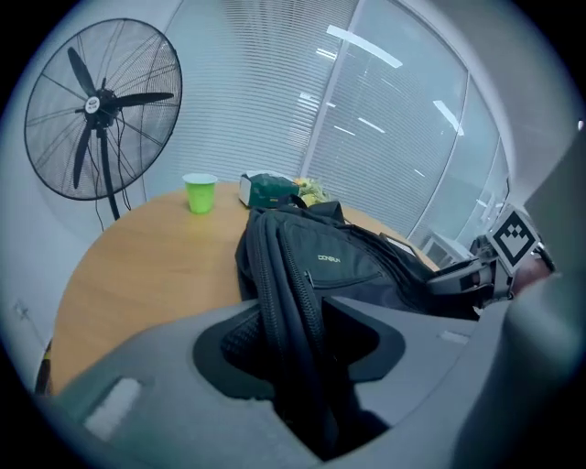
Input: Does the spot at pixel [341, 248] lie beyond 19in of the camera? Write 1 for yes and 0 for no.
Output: 0
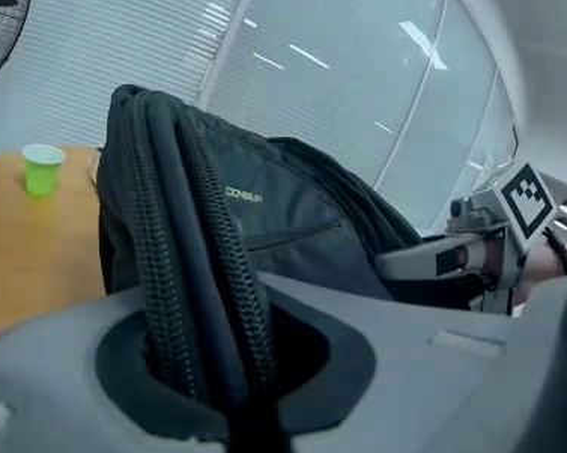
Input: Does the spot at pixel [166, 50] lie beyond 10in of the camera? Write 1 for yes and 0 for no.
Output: 1
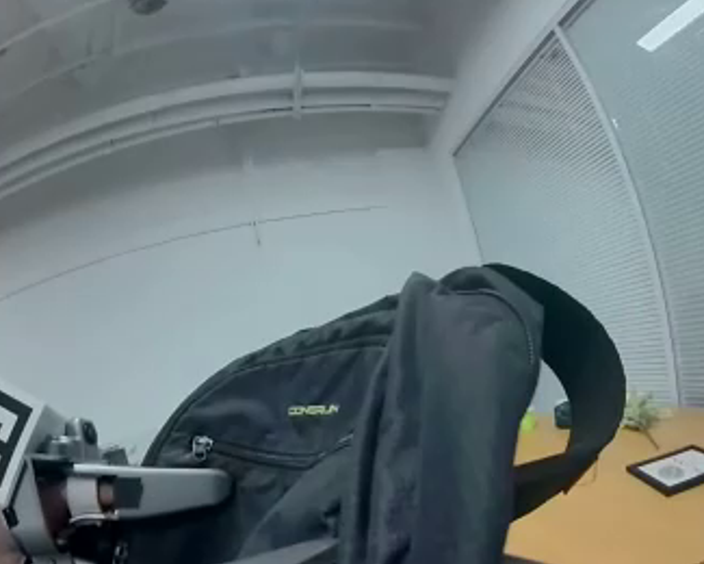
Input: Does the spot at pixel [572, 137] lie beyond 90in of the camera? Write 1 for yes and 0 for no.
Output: 0
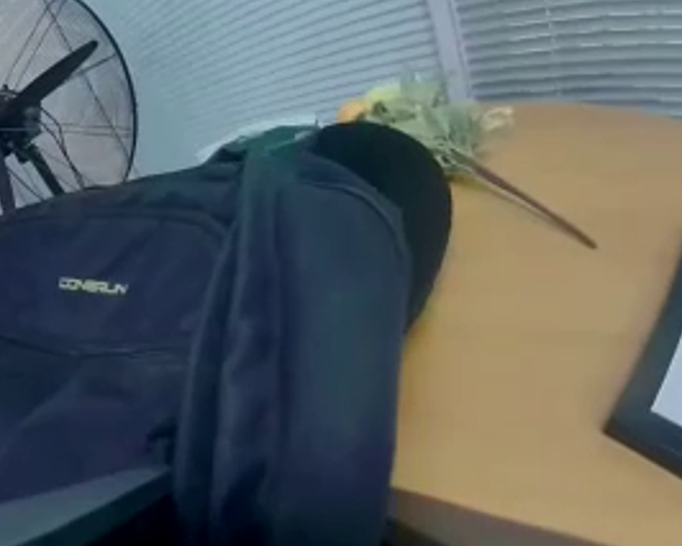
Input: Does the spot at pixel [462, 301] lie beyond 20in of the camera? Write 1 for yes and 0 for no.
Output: 0
